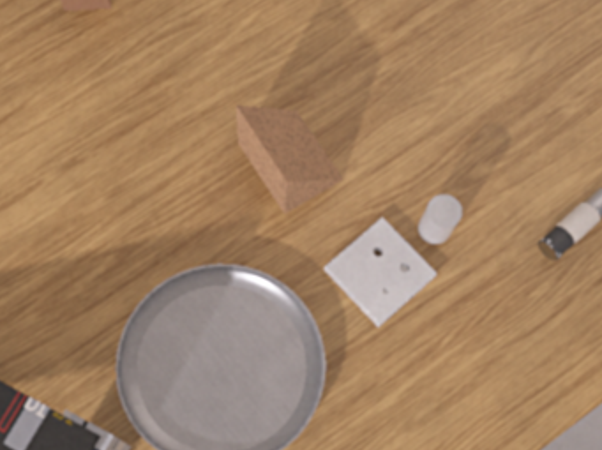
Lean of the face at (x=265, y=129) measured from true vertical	41°
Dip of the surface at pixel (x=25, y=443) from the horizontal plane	22°
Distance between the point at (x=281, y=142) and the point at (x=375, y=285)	137 millimetres
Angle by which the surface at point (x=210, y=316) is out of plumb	90°
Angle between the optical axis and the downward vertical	20°
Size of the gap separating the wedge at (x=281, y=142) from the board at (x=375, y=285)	47 millimetres
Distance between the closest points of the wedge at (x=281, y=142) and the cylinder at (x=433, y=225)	72 millimetres
